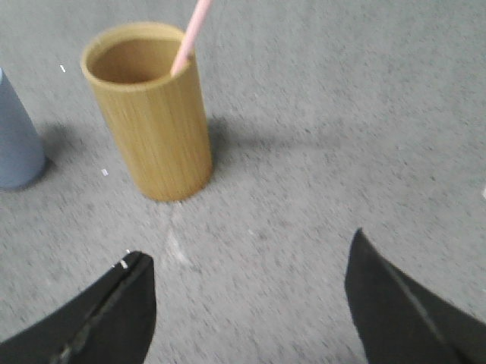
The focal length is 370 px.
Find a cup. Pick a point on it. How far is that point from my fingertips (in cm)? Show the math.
Where the fingertips would meet: pixel (250, 275), depth ≈ 11.7 cm
Cup: pixel (153, 109), depth ≈ 26.2 cm
Ahead = object depth − fingertip depth = 26.2 − 11.7 = 14.5 cm
Right of the fingertips ≈ -6.4 cm
Down from the fingertips ≈ -7.7 cm
Total distance = √(ahead² + right² + down²) = √(14.5² + (-6.4)² + (-7.7)²) = 17.6 cm
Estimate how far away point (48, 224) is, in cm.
34.4
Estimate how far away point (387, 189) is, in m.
0.34
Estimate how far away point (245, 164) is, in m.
0.37
